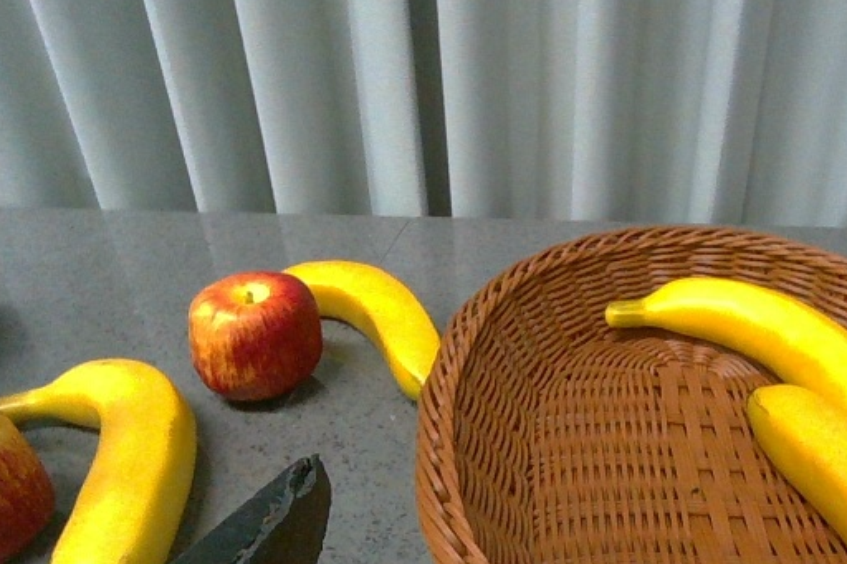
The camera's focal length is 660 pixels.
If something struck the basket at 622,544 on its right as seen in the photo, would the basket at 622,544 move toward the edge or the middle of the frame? The middle.
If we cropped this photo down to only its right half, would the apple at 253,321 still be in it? No.
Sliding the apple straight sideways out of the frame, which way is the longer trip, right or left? Right.
